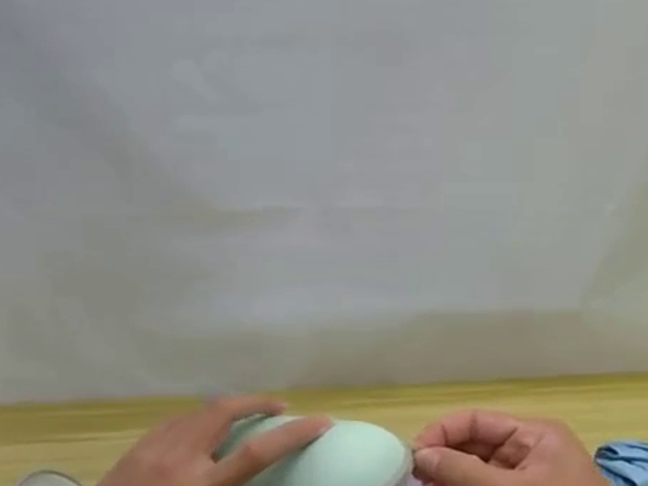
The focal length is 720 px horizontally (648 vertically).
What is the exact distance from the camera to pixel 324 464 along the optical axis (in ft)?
1.23

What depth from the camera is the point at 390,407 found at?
0.68 meters

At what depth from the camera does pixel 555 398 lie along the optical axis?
0.73 metres

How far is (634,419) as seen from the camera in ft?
2.30

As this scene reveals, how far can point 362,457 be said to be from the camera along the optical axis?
375 millimetres

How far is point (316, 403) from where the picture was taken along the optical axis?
27.19 inches

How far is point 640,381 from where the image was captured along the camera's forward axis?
2.508 ft

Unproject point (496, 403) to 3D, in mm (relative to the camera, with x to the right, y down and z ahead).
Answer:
(174, 179, 721)

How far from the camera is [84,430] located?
65.2 centimetres

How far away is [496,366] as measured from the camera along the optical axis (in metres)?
0.75
